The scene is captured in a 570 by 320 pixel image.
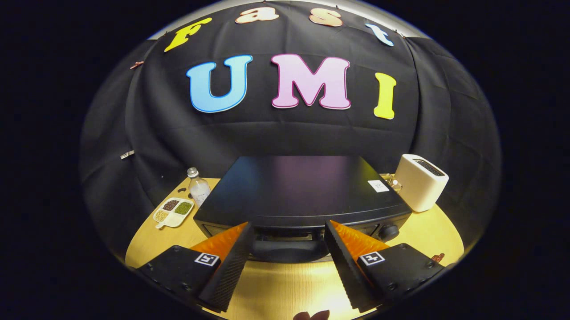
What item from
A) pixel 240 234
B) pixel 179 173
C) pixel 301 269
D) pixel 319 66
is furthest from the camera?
pixel 179 173

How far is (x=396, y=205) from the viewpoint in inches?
6.49

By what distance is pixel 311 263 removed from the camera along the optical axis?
0.236 metres

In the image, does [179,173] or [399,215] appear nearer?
[399,215]

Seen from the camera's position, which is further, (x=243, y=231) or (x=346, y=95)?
(x=346, y=95)

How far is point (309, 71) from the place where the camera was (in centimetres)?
50.1

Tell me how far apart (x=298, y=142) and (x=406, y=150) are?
27.70 inches

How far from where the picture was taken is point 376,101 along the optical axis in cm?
56.5

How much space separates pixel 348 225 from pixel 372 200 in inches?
2.59

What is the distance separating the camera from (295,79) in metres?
0.521

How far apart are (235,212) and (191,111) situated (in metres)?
0.663

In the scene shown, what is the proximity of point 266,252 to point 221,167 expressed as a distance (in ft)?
2.118

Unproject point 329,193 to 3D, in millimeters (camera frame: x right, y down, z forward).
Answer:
(58, 46, 204)

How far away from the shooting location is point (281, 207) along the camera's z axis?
180 millimetres

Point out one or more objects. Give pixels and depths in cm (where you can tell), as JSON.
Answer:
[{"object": "black oven", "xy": [303, 191], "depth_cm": 21.2}, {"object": "door handle", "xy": [289, 249]}, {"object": "bottle", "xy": [198, 186], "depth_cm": 30.7}, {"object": "white toaster", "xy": [421, 182]}, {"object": "food tray", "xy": [173, 211], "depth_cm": 35.2}, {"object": "table", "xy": [276, 289]}]

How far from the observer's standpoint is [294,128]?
62.5cm

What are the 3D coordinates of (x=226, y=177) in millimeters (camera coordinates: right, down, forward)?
(-115, 23, 249)

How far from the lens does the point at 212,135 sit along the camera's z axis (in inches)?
23.98
